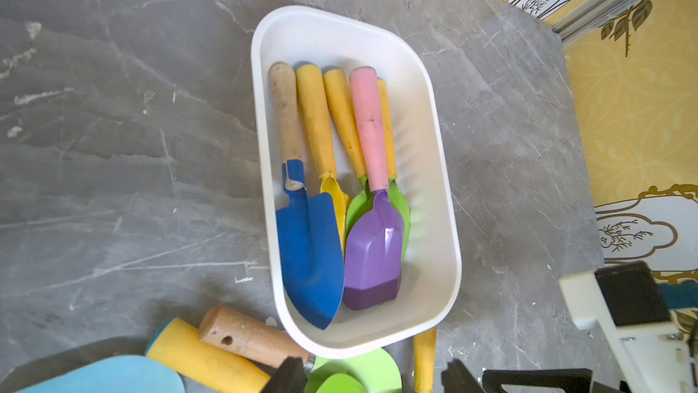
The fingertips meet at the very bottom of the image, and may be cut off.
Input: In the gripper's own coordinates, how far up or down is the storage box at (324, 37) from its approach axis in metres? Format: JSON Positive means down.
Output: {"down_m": -0.107}
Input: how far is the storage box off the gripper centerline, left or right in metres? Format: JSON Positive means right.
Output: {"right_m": -0.036}
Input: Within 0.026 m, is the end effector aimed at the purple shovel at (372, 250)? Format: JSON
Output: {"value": false}
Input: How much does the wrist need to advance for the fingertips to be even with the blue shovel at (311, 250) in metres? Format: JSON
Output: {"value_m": 0.119}
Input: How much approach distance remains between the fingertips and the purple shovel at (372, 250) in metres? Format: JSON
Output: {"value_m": 0.141}
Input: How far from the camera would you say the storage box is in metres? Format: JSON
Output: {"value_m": 0.239}
